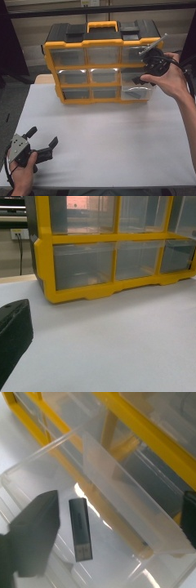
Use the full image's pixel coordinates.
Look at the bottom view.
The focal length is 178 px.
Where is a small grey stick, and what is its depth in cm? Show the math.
Location: (80, 530)
Edges: (76, 497), (84, 561)
Apparent size = √((84 - 76)² + (561 - 497)²) = 64 px
Actual size ≈ 6.1 cm
Distance from the camera = focal length × actual size / apparent size = 178 × 6.1 / 64 = 17.0 cm
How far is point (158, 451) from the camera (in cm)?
12.0
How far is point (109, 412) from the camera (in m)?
0.137
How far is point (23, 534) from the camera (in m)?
0.062
